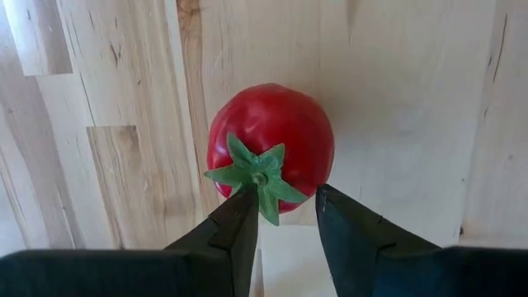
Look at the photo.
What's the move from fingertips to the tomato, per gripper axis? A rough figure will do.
0.01 meters left, then 0.03 meters up, then 0.02 meters forward.
